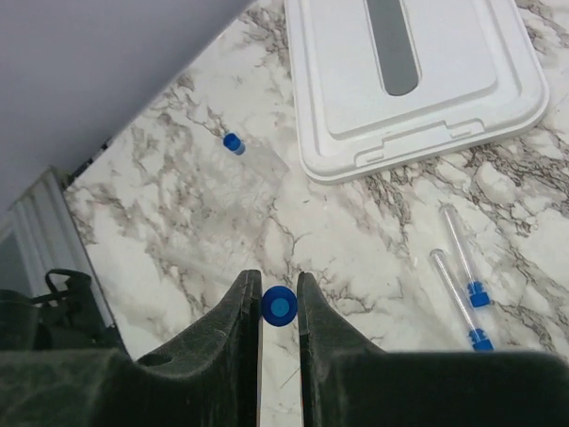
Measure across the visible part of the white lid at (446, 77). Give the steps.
Actual size ≈ 21.7 cm
Endpoints: (295, 93), (539, 68)
Apparent size = √((539 − 295)² + (93 − 68)²) = 245 px
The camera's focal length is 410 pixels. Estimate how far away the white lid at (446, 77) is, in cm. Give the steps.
Distance from the camera = focal length × actual size / apparent size = 410 × 21.7 / 245 = 36.3 cm
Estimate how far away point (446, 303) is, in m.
0.312
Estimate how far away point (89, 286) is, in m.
0.467
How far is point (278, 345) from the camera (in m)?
0.357
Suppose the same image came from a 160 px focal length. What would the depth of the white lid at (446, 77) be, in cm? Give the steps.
Distance from the camera = focal length × actual size / apparent size = 160 × 21.7 / 245 = 14.2 cm
